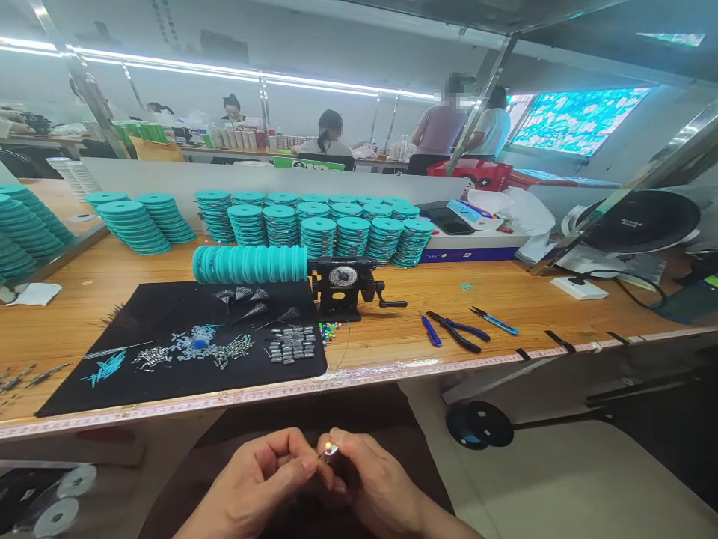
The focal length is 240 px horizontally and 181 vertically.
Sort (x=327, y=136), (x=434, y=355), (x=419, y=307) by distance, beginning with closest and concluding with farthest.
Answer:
1. (x=434, y=355)
2. (x=419, y=307)
3. (x=327, y=136)

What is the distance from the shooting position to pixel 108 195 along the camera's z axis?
50.1 cm

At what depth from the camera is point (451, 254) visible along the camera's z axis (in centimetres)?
72.1

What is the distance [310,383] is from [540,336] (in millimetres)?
481

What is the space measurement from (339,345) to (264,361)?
12.6 cm

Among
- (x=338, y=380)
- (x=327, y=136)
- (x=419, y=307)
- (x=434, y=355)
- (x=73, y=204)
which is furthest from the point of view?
(x=327, y=136)

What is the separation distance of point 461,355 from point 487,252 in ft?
1.56

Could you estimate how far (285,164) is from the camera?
1065mm

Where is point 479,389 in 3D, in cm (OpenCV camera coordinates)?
(43.7, 58.3, 90.5)

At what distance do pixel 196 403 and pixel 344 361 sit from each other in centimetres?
21.5

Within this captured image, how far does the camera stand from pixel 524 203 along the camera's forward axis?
0.80 m

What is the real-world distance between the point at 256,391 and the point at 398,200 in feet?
2.22

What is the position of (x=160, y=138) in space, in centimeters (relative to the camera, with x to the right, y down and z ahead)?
(-154.6, -135.4, 169.2)

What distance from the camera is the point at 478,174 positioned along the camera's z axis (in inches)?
43.62

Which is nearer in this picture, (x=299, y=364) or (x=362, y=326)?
(x=299, y=364)

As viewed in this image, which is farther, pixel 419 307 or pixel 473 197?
pixel 473 197

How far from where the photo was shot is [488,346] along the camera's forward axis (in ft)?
1.53

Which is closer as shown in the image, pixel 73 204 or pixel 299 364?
pixel 299 364

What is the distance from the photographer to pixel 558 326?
56.3 centimetres

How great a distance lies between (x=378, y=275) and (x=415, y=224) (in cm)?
19.5

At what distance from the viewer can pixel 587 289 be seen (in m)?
0.69

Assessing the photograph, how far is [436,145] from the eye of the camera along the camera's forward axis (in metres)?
2.04

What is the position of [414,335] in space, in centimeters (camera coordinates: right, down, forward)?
(10.6, 16.9, 46.8)
